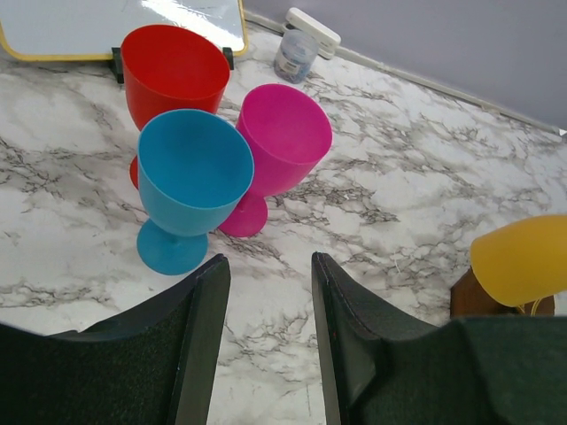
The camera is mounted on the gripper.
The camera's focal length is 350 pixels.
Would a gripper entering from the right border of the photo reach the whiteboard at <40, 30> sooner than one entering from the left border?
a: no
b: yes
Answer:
a
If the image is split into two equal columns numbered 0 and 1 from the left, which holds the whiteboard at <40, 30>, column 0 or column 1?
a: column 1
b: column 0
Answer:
b
